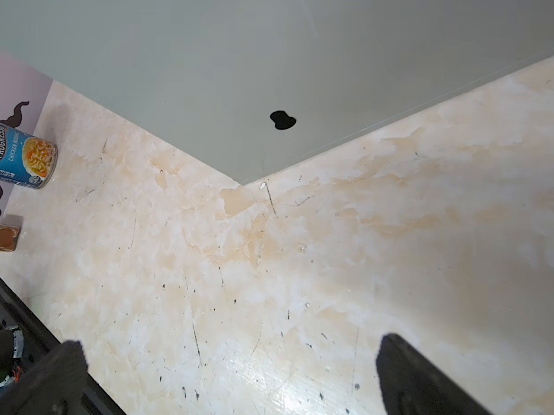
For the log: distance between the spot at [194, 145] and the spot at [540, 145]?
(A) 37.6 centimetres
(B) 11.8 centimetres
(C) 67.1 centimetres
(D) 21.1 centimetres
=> D
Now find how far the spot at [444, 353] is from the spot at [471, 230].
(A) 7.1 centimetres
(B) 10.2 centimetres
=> A
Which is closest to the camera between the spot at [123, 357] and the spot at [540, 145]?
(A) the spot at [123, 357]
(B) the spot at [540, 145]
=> B
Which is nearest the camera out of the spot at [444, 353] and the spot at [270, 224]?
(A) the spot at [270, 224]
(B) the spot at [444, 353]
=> B
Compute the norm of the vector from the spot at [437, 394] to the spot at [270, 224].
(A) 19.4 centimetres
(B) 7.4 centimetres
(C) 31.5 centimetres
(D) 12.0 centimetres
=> A
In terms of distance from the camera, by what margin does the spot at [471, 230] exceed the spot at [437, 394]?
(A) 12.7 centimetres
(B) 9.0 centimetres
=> A
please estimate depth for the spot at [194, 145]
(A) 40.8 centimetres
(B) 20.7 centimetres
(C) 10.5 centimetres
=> B
